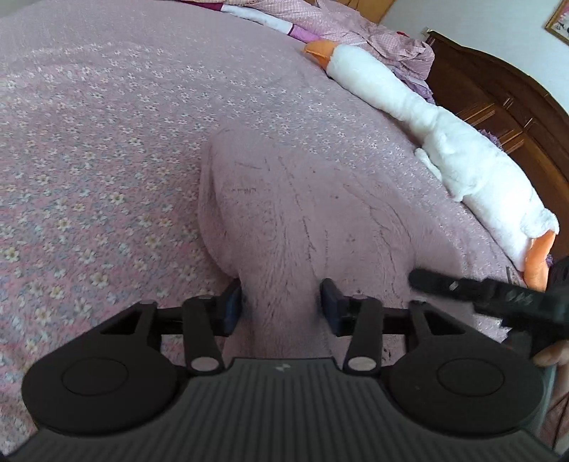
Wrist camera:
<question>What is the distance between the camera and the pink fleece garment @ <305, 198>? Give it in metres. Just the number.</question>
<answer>0.176</answer>
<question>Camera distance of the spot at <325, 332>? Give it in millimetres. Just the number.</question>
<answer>131</answer>
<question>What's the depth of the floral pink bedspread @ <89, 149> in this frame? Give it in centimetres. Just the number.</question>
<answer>17.4</answer>
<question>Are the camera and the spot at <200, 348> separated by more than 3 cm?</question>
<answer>yep</answer>
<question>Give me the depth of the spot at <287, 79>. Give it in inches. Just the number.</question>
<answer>18.2</answer>
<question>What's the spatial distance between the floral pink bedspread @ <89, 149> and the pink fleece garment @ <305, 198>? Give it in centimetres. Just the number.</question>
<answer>18.6</answer>
